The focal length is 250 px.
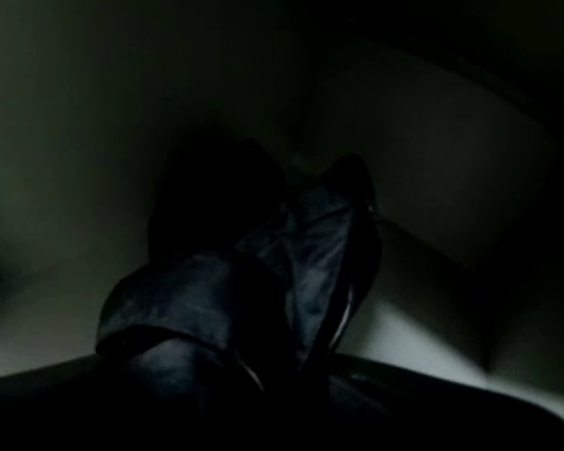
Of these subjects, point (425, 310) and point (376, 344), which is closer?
point (376, 344)

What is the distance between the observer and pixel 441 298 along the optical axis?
0.242 m

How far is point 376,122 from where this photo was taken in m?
0.289

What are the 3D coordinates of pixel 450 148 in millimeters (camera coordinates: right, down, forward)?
(187, -82, 263)

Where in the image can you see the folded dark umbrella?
(248,283)

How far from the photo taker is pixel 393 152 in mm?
294

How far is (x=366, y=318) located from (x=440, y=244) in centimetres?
18.4

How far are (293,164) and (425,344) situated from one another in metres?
0.254

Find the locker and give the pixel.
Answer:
(21, 56)

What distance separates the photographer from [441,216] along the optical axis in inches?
11.53

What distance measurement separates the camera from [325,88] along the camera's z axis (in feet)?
0.970

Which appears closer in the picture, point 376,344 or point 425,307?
point 376,344

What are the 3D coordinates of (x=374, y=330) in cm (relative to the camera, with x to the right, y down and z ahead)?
(6.9, 7.5, 18.0)

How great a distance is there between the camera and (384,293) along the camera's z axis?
21.6 cm

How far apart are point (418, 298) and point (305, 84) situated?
0.246 meters

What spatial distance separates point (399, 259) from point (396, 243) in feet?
0.104

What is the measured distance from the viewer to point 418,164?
286 millimetres

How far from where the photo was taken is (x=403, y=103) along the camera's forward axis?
0.268m
